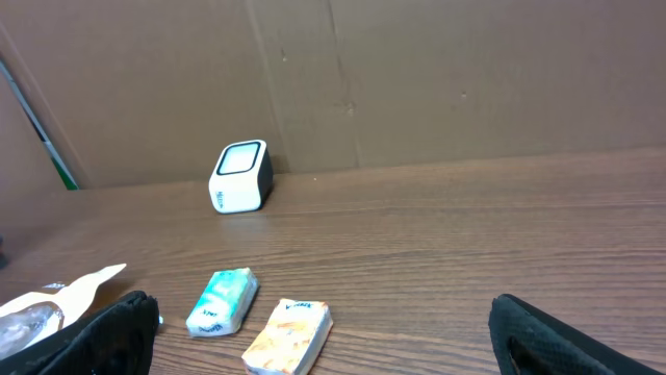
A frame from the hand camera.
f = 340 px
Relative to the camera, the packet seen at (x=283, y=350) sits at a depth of 27.9 centimeters.
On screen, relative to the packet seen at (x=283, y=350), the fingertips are higher.
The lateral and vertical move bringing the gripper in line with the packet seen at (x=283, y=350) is 3.9 centimeters left and 16.8 centimeters down.
